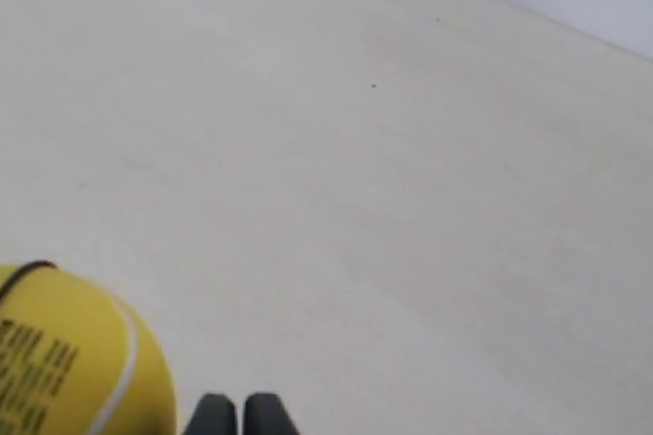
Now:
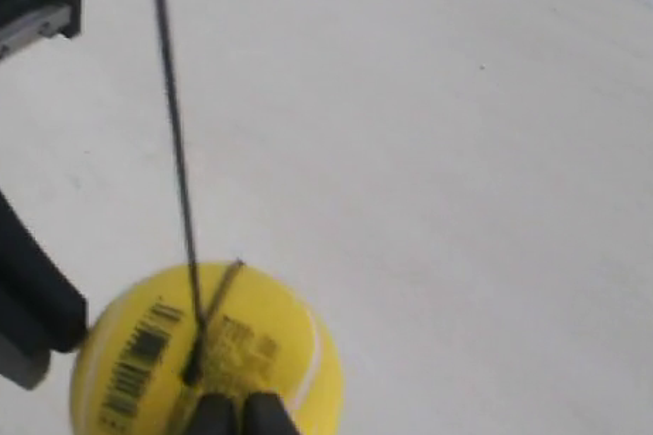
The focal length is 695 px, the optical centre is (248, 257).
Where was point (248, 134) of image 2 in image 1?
[146, 167]
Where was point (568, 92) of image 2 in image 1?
[463, 101]
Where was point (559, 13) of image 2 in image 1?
[450, 22]
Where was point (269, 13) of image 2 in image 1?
[164, 39]
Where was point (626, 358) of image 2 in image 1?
[531, 367]
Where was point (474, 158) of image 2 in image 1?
[374, 175]
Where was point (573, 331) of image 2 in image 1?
[478, 344]
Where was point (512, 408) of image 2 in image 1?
[423, 432]
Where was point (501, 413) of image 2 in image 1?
out of view
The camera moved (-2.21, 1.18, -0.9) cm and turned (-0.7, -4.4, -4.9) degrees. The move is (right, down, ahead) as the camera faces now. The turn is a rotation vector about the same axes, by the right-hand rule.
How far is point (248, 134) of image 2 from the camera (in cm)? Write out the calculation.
In image 1: (146, 167)
Lens distortion: small
With the camera's turn undone = (146, 167) rotated by (0.7, 4.4, 4.9) degrees = (208, 153)
Shift in x = 208 - 248 = -40 px
Pixels from centre = 208 - 248 = -40 px
Depth = (focal length * move right - pixels from centre * move ahead) / shift = (695 * (-2.21) - (-40) * (-0.9)) / (-40) = (-1535.95 - 36) / (-40) = -1571.95 / (-40) = 39.3 cm
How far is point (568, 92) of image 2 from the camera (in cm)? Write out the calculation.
In image 1: (463, 101)
Lens distortion: small
With the camera's turn undone = (463, 101) rotated by (0.7, 4.4, 4.9) degrees = (537, 109)
Shift in x = 537 - 568 = -31 px
Pixels from centre = 537 - 248 = 289 px
Depth = (focal length * move right - pixels from centre * move ahead) / shift = (695 * (-2.21) - 289 * (-0.9)) / (-31) = (-1535.95 - (-260.1)) / (-31) = -1275.85 / (-31) = 41.2 cm
